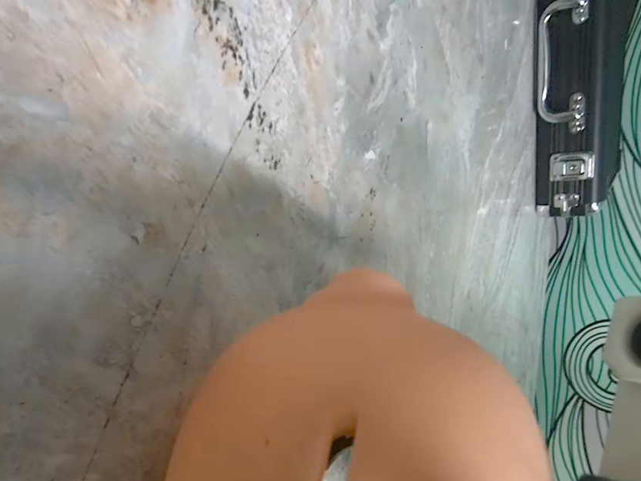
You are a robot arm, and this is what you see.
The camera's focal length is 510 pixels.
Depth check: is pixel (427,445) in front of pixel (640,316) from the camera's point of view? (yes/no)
Yes.
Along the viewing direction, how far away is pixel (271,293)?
0.194 meters.
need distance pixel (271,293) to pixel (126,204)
0.071 meters.
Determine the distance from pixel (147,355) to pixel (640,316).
0.193 meters.
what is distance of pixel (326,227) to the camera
0.228 meters.
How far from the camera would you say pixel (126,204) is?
0.139 meters.
